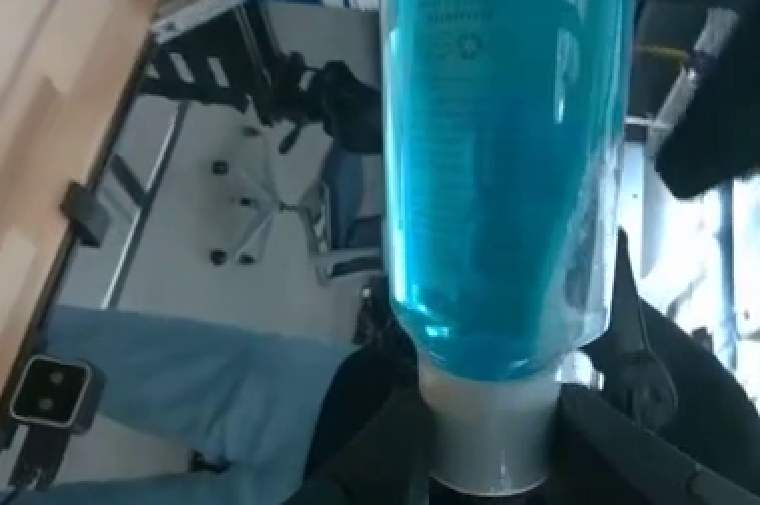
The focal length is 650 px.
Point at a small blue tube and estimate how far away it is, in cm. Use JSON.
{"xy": [506, 1], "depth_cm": 7.6}
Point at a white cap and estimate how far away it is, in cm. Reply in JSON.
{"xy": [494, 415], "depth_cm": 9.4}
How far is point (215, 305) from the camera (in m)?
2.951
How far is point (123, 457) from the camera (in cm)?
205.5
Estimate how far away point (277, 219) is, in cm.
323.4
